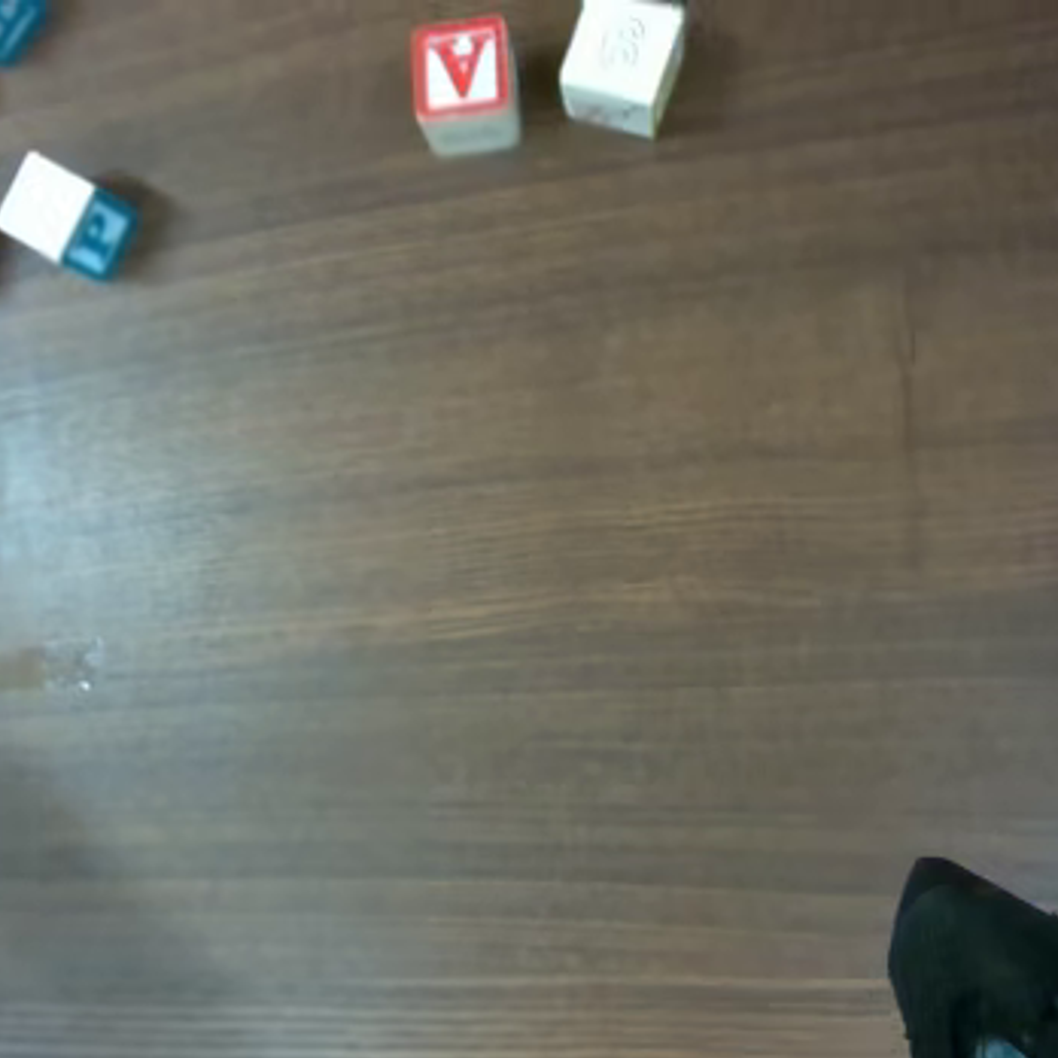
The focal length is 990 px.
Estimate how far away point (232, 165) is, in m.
0.361
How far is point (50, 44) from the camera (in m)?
0.379
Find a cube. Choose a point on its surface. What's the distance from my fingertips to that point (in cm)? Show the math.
Where the fingertips would meet: at (417, 906), depth: about 9.5 cm
Cube: at (466, 104), depth: about 31.2 cm
Forward = object depth - fingertip depth = 31.2 - 9.5 = 21.7 cm
Right of the fingertips: about 1.5 cm
Down from the fingertips: about -17.4 cm
Straight-line distance = sqrt(forward^2 + right^2 + down^2) = sqrt(21.7^2 + 1.5^2 + (-17.4)^2) = 27.9 cm
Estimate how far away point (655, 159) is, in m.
0.327
